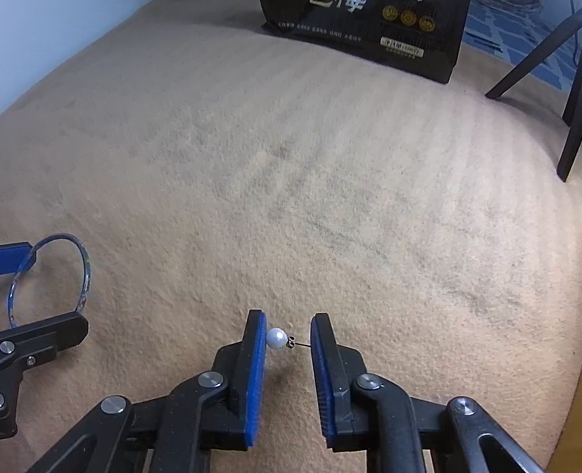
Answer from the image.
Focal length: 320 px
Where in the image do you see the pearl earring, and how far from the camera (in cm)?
(278, 337), 12.4 centimetres
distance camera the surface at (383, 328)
14.4 centimetres
